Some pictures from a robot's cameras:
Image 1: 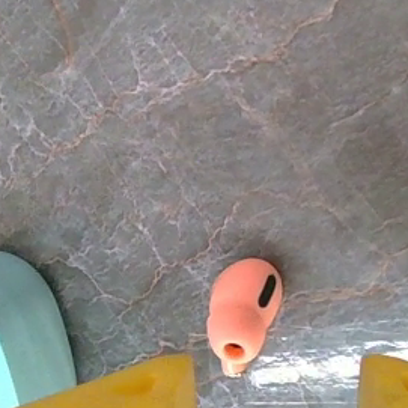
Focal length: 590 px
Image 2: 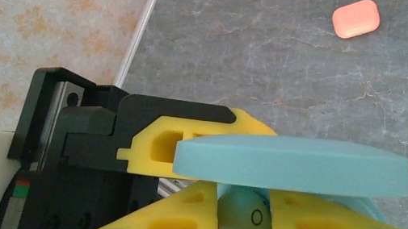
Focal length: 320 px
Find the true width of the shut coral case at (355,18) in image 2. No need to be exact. Looks like 6 cm.
